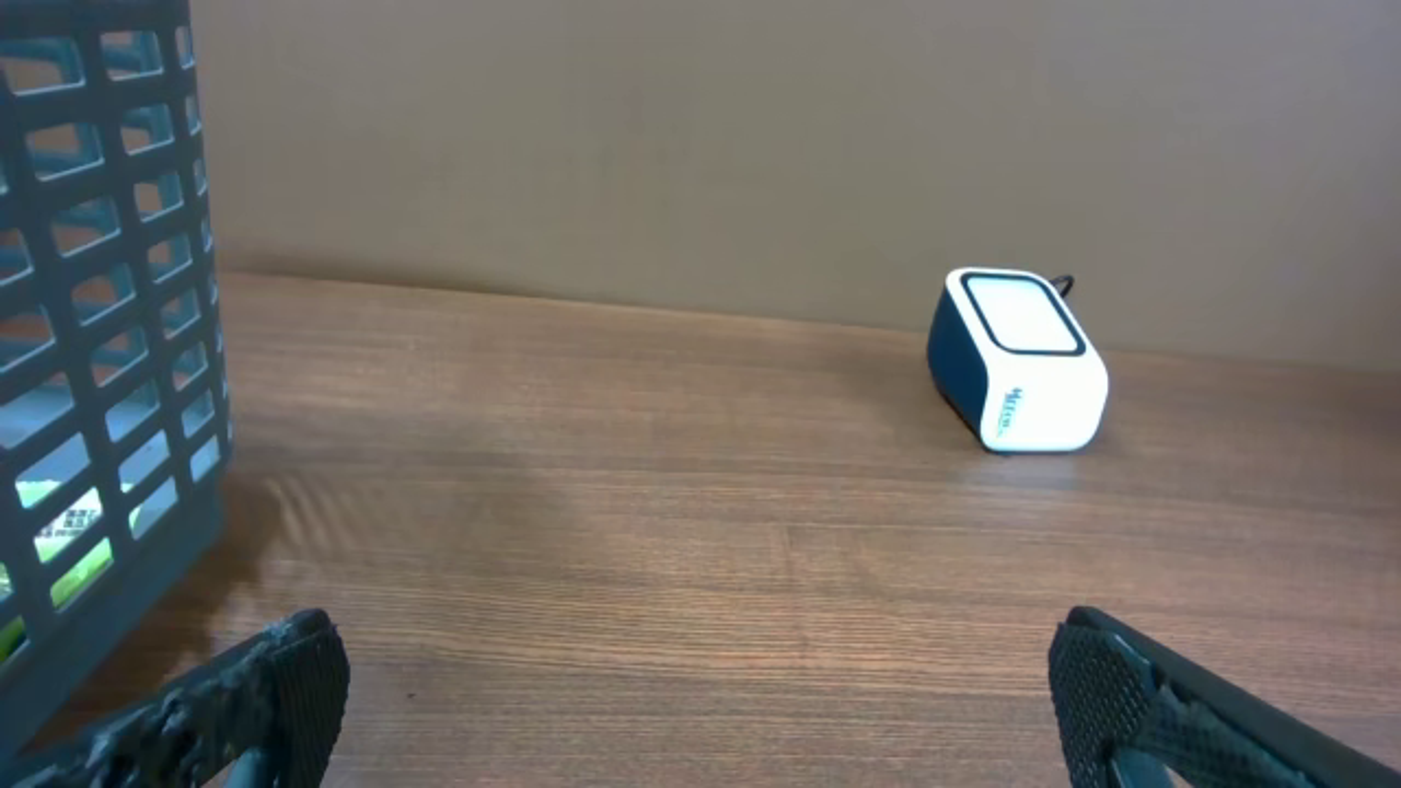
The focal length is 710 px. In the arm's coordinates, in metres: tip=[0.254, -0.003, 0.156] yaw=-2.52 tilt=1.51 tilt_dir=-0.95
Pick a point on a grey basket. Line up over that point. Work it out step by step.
Grey basket: pixel (114, 390)
Spot straight below the gripper: below the image
Offset right in the image ≈ -0.203 m
Offset up in the image ≈ 0.151 m
Image right, in the arm's axes = (cos(yaw), sin(yaw)) = (cos(-2.52), sin(-2.52)) = (-0.813, -0.582)
Image up, in the arm's axes = (-sin(yaw), cos(yaw)) = (0.582, -0.813)
Move = offset right * image right + offset up * image up = -0.203 * (-0.813, -0.582) + 0.151 * (0.582, -0.813) = (0.253, -0.005) m
New position = tip + move = (0.254, -0.003) + (0.253, -0.005) = (0.507, -0.008) m
Length of the move = sqrt(0.253^2 + (-0.005)^2) = 0.253 m
Lined up before the move (within 0.02 m)? 0.253 >= 0.02, so no
